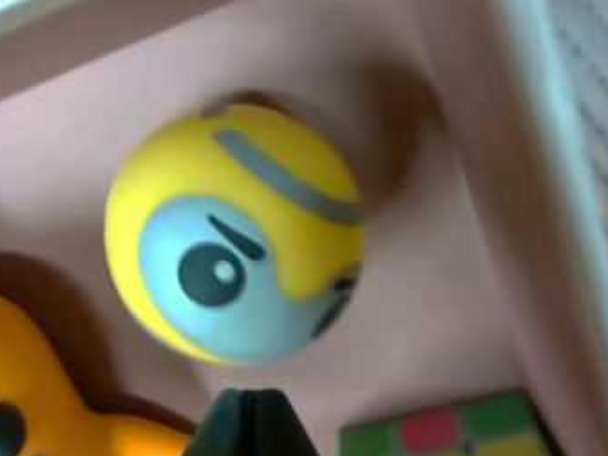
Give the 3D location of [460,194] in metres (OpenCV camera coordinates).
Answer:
(0.041, -0.009, 0.161)

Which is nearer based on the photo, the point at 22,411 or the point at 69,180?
the point at 22,411

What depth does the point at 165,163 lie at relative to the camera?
0.361 feet

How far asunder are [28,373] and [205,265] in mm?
70

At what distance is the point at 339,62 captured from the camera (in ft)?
0.50

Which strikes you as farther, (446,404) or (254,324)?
(446,404)

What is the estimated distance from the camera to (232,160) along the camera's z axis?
0.11m

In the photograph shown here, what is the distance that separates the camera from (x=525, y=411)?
0.558ft

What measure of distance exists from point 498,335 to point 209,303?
9.7cm

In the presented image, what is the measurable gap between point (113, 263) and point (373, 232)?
0.08 meters

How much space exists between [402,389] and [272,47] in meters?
0.11

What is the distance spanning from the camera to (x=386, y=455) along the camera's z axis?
0.17 meters

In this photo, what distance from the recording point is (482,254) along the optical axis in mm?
166

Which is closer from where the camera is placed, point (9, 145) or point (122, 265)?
point (122, 265)

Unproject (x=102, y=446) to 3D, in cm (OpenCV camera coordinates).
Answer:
(-5.5, 5.9, 15.6)

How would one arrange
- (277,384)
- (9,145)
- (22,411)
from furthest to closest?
(277,384), (9,145), (22,411)

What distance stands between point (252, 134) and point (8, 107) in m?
0.09

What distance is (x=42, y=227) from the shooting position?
0.17 metres

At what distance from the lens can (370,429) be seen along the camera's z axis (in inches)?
7.09

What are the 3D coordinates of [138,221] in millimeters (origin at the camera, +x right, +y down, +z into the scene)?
(-32, -1, 110)

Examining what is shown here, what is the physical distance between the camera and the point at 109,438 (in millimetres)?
160

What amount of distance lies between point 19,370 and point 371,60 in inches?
4.69

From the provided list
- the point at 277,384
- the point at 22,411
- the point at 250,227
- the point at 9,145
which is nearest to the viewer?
the point at 250,227
